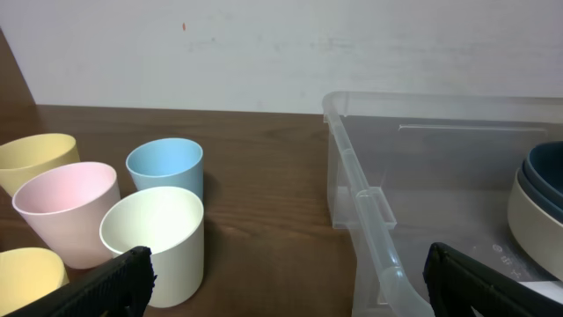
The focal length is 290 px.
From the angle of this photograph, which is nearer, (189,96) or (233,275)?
(233,275)

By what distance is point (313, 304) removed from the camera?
25.4 centimetres

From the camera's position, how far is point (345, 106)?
1.054 ft

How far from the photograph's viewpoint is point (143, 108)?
61.1 centimetres

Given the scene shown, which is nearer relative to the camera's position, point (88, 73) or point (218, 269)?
point (218, 269)

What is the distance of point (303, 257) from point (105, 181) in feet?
0.709

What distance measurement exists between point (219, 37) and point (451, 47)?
0.423 meters

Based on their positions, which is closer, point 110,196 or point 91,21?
point 110,196

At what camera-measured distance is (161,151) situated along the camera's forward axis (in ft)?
1.074

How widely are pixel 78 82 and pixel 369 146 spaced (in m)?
0.591

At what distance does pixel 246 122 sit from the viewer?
56.7 centimetres

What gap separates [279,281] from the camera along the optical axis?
0.272 metres

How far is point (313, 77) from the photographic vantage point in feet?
1.818

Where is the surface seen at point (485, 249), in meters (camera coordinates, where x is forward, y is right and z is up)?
(0.310, 0.221, -0.099)

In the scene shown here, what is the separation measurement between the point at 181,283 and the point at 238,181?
18.4 cm

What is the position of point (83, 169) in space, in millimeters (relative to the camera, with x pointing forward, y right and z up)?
(287, -204, -10)

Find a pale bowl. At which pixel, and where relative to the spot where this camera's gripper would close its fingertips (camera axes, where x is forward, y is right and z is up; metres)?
(530, 224), offset (0.178, 0.240, -0.030)

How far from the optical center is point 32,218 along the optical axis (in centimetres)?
22.9
